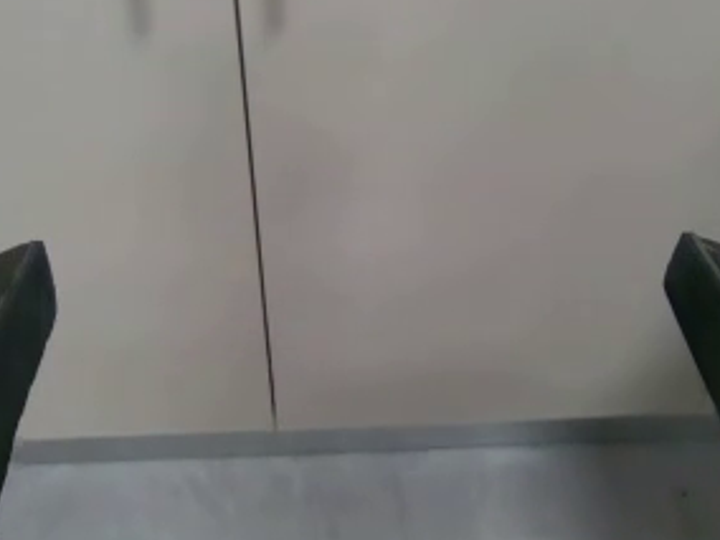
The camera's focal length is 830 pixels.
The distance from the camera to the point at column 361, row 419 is 0.763 meters.
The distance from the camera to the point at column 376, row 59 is 0.524 meters.
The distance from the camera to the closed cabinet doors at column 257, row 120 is 0.543 meters.
